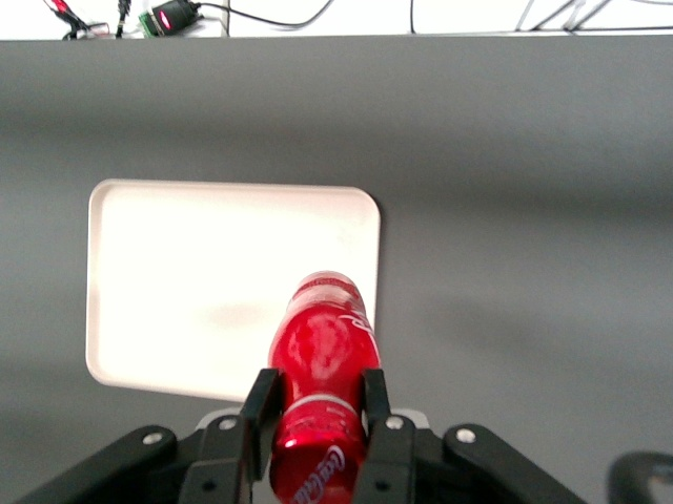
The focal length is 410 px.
Input: Please tell me the depth of the coke bottle at (321, 358) as seen from the camera. Report lengths in cm. No need to be exact.
Output: The coke bottle at (321, 358) sits about 14 centimeters away.
Input: Please tell me the depth of the pale tray at (190, 285) as seen from the camera. Report lengths in cm. No need to be exact.
Output: The pale tray at (190, 285) sits about 51 centimeters away.
Input: Please tell me the depth of the spot at pixel (202, 253) as seen from the camera. Report lengths in cm. No need to be exact.
Output: The spot at pixel (202, 253) sits about 51 centimeters away.
Input: Please tell me the depth of the spot at pixel (584, 313) as seen from the camera. Report lengths in cm. No need to be exact.
Output: The spot at pixel (584, 313) sits about 45 centimeters away.
Input: Please tell me the depth of the spot at pixel (155, 134) as seen from the camera. Report lengths in cm. No need to be exact.
Output: The spot at pixel (155, 134) sits about 51 centimeters away.
